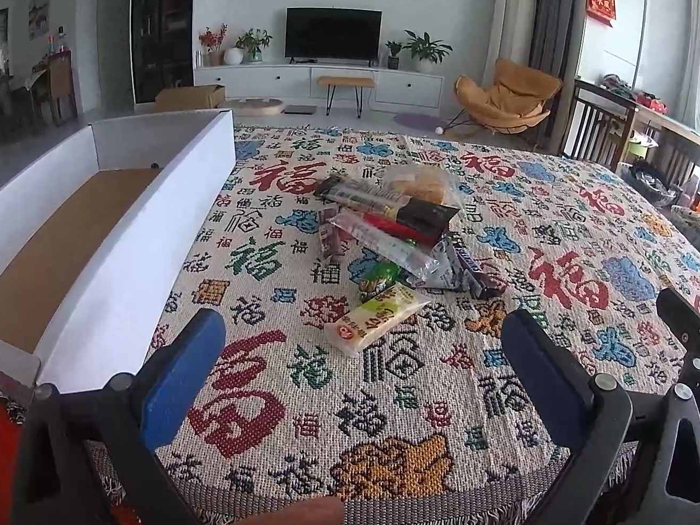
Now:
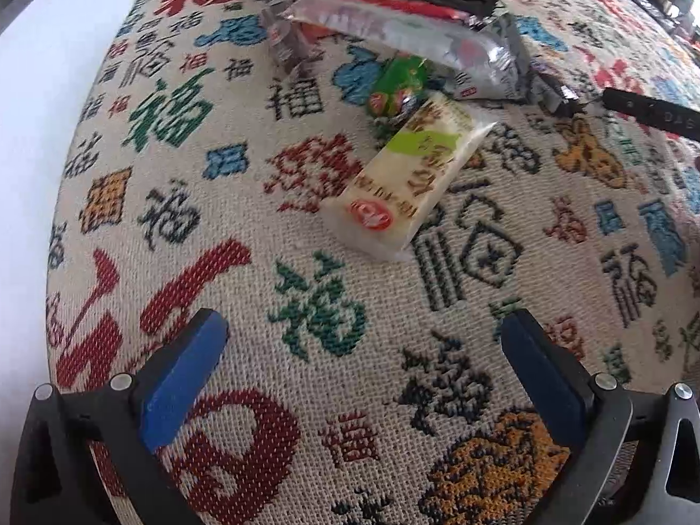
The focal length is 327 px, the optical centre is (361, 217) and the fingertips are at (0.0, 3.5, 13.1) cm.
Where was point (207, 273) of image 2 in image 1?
[263, 341]
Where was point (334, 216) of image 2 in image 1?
[329, 330]
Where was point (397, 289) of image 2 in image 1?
[350, 368]
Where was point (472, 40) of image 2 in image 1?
[420, 256]
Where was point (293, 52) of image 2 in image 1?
[330, 247]
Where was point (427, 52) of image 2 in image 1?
[396, 260]
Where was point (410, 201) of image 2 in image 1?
[364, 330]
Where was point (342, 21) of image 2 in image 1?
[359, 234]
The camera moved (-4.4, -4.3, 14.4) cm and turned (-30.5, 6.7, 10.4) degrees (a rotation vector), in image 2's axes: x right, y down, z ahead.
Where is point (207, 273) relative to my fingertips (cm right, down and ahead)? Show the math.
In image 1: (263, 341)
Lens distortion: too large to triangulate
Depth ≈ 12.2 cm
Right of the camera ≈ -6.3 cm
Down from the camera ≈ 2.3 cm
From the fingertips = (right, down, depth) - fingertips = (-6.3, 2.3, 12.2) - (0.0, 3.5, 13.1) = (-6.3, -1.2, -0.9) cm
If I closed now, would that point be between the fingertips? no
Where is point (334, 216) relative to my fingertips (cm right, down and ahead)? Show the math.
In image 1: (329, 330)
Lens distortion: too large to triangulate
Depth ≈ 12.9 cm
Right of the camera = (x - centre x) × depth / focal length = (334 - 361) × 12.9 / 327 = -1.1 cm
Down from the camera = (y - centre y) × depth / focal length = (216 - 217) × 12.9 / 327 = 0.0 cm
From the fingertips = (right, down, depth) - fingertips = (-1.1, 0.0, 12.9) - (0.0, 3.5, 13.1) = (-1.1, -3.5, -0.2) cm
If I closed now, would that point be between the fingertips? no
